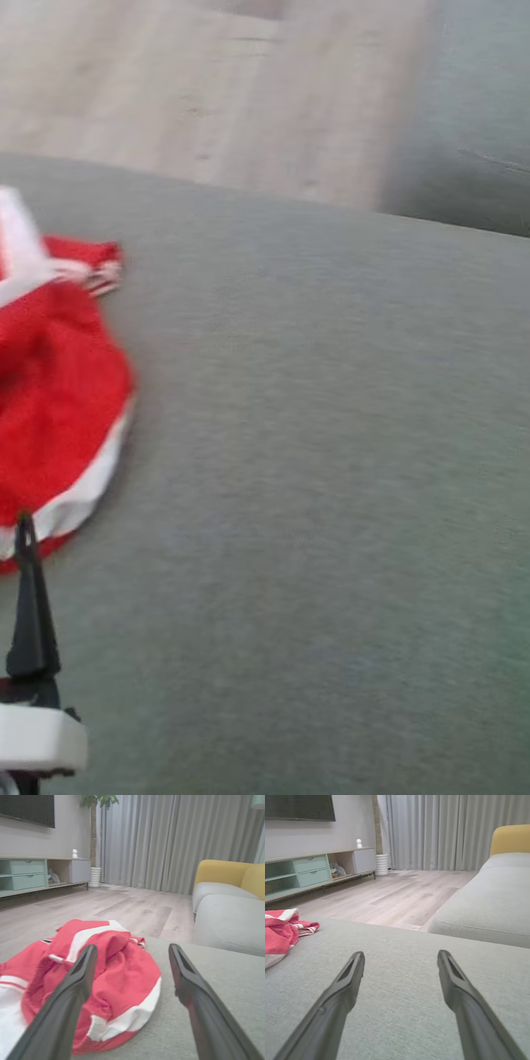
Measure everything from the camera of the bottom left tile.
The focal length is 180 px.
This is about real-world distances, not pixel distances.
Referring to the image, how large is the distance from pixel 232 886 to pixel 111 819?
2743 mm

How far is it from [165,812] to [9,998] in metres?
3.900

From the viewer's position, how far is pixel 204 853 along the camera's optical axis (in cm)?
337.4

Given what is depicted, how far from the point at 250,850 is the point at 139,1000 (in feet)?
12.682

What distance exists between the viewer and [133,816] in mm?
3520

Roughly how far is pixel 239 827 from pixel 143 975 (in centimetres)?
383.3

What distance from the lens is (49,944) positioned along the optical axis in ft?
1.019

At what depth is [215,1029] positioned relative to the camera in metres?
0.058

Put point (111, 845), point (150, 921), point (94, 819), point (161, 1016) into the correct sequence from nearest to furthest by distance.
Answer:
point (161, 1016)
point (150, 921)
point (94, 819)
point (111, 845)

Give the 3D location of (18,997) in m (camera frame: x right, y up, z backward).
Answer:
(-0.157, -0.097, -0.238)

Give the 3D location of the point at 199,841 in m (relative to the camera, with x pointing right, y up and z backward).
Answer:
(1.229, 1.575, -3.339)

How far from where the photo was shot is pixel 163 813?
11.030ft

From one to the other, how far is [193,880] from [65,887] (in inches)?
94.05

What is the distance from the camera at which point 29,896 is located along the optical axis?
7.740 feet

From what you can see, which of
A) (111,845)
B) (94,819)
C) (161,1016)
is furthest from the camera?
(111,845)

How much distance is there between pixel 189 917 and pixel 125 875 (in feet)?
7.293

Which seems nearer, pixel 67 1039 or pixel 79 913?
pixel 67 1039

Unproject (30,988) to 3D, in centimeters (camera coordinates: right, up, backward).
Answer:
(-13.1, -7.7, -22.3)

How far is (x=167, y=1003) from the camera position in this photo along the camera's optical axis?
253 millimetres

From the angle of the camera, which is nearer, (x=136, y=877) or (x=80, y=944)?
(x=80, y=944)

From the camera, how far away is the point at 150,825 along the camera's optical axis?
11.430 feet

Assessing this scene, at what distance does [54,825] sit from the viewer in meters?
2.498

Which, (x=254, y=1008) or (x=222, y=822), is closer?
(x=254, y=1008)
